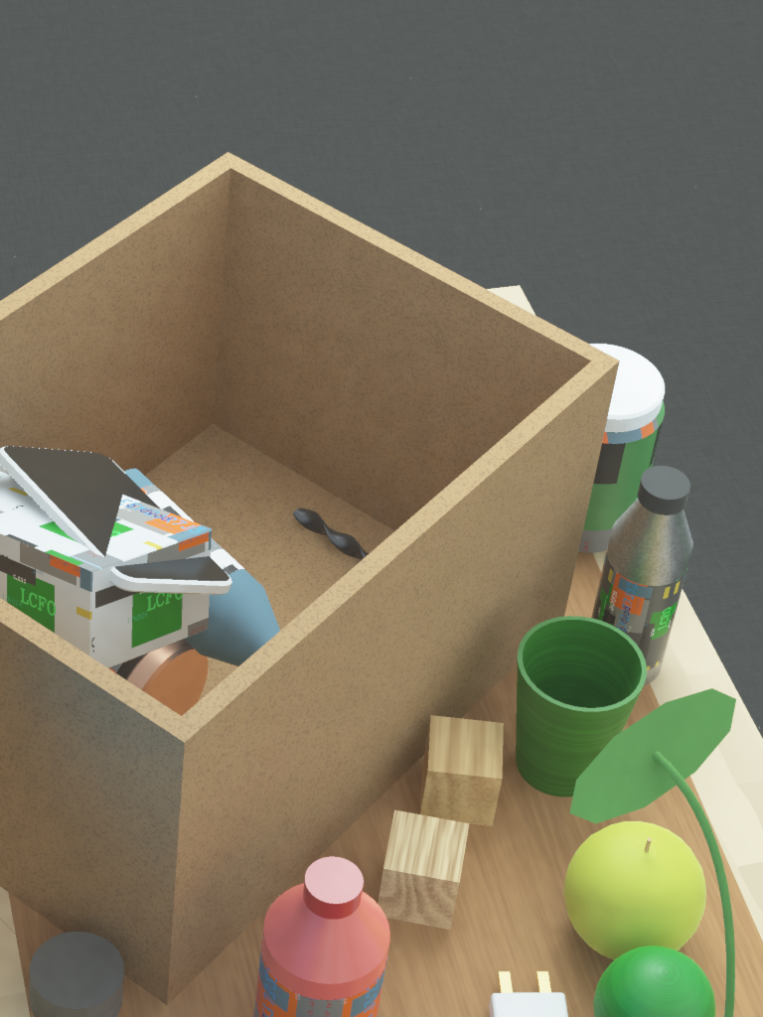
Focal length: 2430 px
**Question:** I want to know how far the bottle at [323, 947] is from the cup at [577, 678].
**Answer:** 0.31 m

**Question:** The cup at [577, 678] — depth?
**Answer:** 1.49 m

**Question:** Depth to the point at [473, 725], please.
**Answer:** 1.46 m

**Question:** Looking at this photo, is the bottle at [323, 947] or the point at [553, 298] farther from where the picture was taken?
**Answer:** the point at [553, 298]

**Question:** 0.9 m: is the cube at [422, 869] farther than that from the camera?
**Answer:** yes

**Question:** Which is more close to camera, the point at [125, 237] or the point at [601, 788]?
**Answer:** the point at [601, 788]

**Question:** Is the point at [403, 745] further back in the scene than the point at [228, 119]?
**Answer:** no

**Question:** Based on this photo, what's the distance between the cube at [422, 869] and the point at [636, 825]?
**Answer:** 0.12 m

